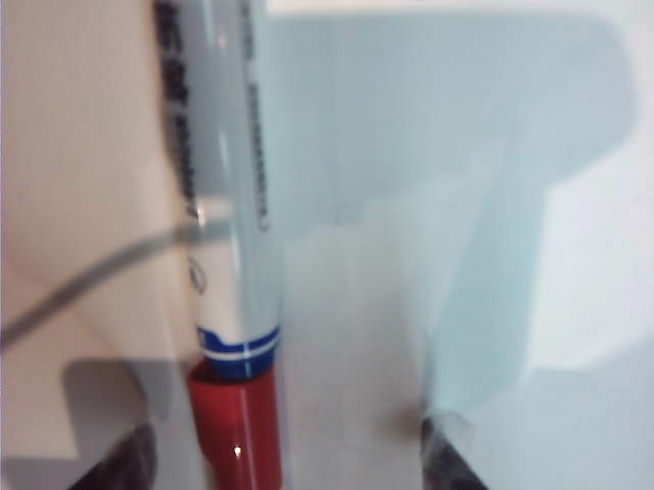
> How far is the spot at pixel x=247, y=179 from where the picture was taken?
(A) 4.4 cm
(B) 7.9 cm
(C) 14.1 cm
B
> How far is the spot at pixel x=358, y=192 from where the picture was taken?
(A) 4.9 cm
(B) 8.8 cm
B
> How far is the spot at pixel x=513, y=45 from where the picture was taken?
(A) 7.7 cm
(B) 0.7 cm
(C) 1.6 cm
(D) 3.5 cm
A
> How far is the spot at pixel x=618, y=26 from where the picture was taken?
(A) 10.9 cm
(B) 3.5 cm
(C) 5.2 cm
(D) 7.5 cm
D
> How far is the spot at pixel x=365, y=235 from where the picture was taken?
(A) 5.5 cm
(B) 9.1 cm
B
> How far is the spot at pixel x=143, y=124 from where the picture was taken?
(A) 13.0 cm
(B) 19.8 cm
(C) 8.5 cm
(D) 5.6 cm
C
